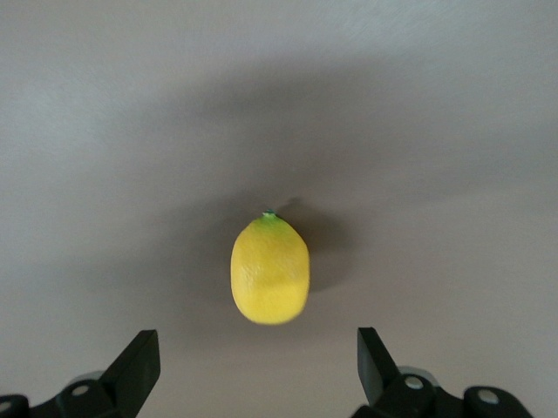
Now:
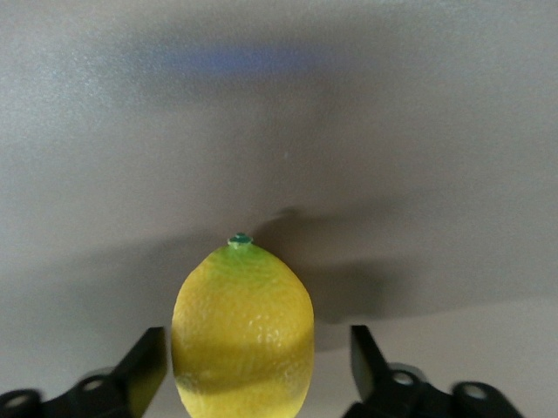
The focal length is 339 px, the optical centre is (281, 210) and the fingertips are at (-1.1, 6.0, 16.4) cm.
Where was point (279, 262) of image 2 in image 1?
[290, 227]
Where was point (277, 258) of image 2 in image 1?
[288, 224]
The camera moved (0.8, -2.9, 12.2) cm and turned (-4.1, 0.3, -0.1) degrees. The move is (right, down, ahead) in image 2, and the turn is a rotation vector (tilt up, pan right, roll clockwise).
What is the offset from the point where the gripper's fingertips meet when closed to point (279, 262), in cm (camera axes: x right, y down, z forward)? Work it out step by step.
Same point in image 1: (290, 227)
Lens distortion: small
With the camera's turn undone = (290, 227) rotated by (4.1, -0.3, 0.1) degrees = (288, 203)
Parallax in y = 203 - 262 = -59 px
Pixels from centre = 203 - 210 = -7 px
Depth = (focal length × move down - pixels from centre × move ahead) / parallax = (339 × (-2.9) - (-7) × 12.2) / (-59) = (-983.1 - (-85.4)) / (-59) = -897.7 / (-59) = 15.2 cm
Right of the camera = (x - centre x) × depth / focal length = (279 - 281) × 15.2 / 339 = -0.1 cm
Down from the camera = (y - centre y) × depth / focal length = (262 - 210) × 15.2 / 339 = 2.3 cm
Offset = (right, down, depth) - fingertips = (-0.1, 2.3, 15.2) - (-1.1, 6.0, 16.4) = (1.0, -3.7, -1.2) cm
Would closing now pinch that exact spot? no
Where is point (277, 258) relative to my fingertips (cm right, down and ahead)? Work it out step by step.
Same point in image 1: (288, 224)
Lens distortion: small
With the camera's turn undone = (288, 224) rotated by (4.1, -0.3, 0.1) degrees = (286, 200)
Parallax in y = 200 - 258 = -58 px
Pixels from centre = 200 - 210 = -10 px
Depth = (focal length × move down - pixels from centre × move ahead) / parallax = (339 × (-2.9) - (-10) × 12.2) / (-58) = (-983.1 - (-122)) / (-58) = -861.1 / (-58) = 14.8 cm
Right of the camera = (x - centre x) × depth / focal length = (277 - 281) × 14.8 / 339 = -0.2 cm
Down from the camera = (y - centre y) × depth / focal length = (258 - 210) × 14.8 / 339 = 2.1 cm
Offset = (right, down, depth) - fingertips = (-0.2, 2.1, 14.8) - (-1.1, 6.0, 16.4) = (0.9, -3.9, -1.6) cm
Would closing now pinch that exact spot? no
